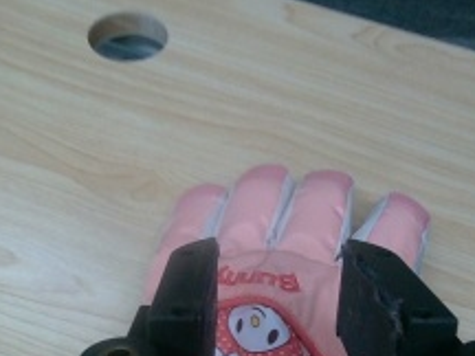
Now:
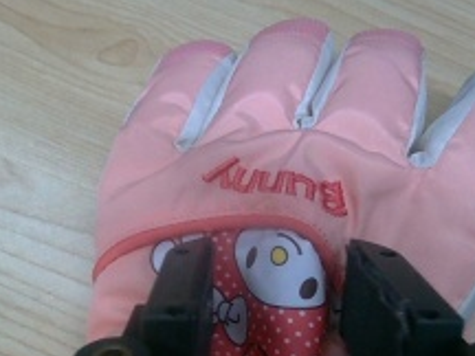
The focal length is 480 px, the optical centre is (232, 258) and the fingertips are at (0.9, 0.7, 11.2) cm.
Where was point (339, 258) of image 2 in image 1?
[296, 317]
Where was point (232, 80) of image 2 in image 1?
[225, 214]
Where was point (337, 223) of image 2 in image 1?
[293, 297]
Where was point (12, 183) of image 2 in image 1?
[81, 292]
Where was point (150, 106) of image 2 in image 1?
[173, 236]
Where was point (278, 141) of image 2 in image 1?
[254, 256]
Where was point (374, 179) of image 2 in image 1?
[316, 274]
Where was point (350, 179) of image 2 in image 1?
[300, 272]
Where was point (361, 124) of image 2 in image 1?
[306, 242]
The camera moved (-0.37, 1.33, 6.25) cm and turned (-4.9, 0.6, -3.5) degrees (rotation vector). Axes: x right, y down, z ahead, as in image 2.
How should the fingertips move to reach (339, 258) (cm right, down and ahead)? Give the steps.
Same point in image 1: (296, 317)
Lens distortion: small
Corrected for the turn = (296, 317) rotated by (4.9, -0.6, 3.5) degrees = (288, 279)
Shift in x = 288 − 339 = -51 px
Pixels from centre = 288 − 232 = 56 px
Depth = (focal length × move right − pixels from centre × move ahead) / shift = (480 × (-0.37) − 56 × 6.25) / (-51) = (-177.6 − 350) / (-51) = -527.6 / (-51) = 10.3 cm
Right of the camera = (x − centre x) × depth / focal length = (339 − 232) × 10.3 / 480 = 2.3 cm
Down from the camera = (y − centre y) × depth / focal length = (258 − 258) × 10.3 / 480 = 0.0 cm
Offset = (right, down, depth) − fingertips = (2.3, 0.0, 10.3) − (0.9, 0.7, 11.2) = (1.4, -0.7, -0.9) cm
Is that point where the fingertips would close? yes
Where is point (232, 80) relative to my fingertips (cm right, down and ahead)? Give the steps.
Same point in image 1: (225, 214)
Lens distortion: small
Corrected for the turn = (225, 214) rotated by (4.9, -0.6, 3.5) degrees = (224, 172)
Shift in y = 172 − 80 = 92 px
Pixels from centre = 172 − 258 = -86 px
Depth = (focal length × move down − pixels from centre × move ahead) / shift = (480 × 1.33 − (-86) × 6.25) / 92 = (638.4 − (-537.5)) / 92 = 1175.9 / 92 = 12.8 cm
Right of the camera = (x − centre x) × depth / focal length = (232 − 232) × 12.8 / 480 = 0.0 cm
Down from the camera = (y − centre y) × depth / focal length = (80 − 258) × 12.8 / 480 = -4.7 cm
Offset = (right, down, depth) − fingertips = (0.0, -4.7, 12.8) − (0.9, 0.7, 11.2) = (-0.9, -5.4, 1.6) cm
Is that point where the fingertips would close? no
